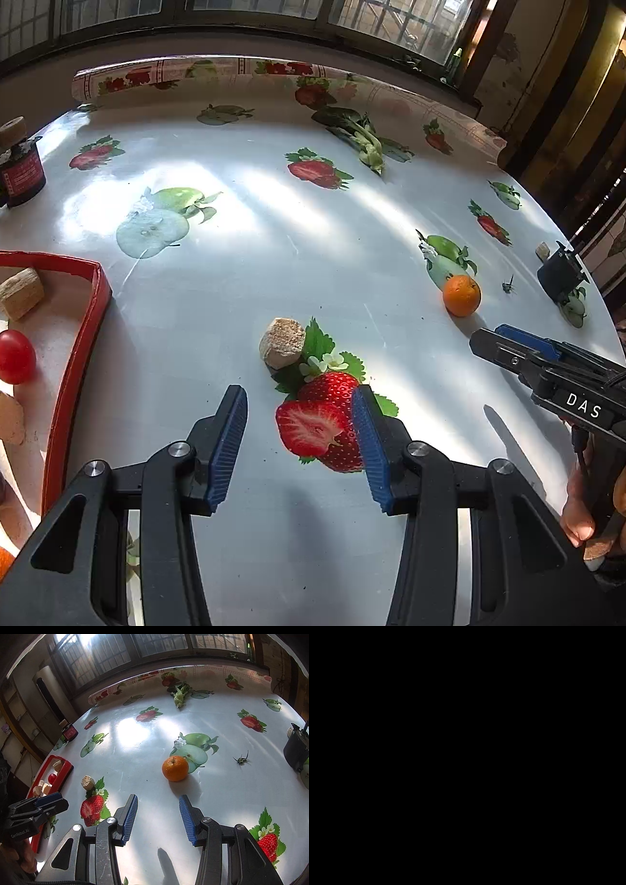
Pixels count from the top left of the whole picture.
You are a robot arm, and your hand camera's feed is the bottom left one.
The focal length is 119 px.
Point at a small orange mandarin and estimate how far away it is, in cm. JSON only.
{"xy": [175, 768], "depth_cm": 14.8}
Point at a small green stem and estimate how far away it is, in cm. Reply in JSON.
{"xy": [241, 759], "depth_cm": 15.3}
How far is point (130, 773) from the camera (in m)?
0.196
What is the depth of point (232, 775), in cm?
14.5
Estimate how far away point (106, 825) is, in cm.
6.9
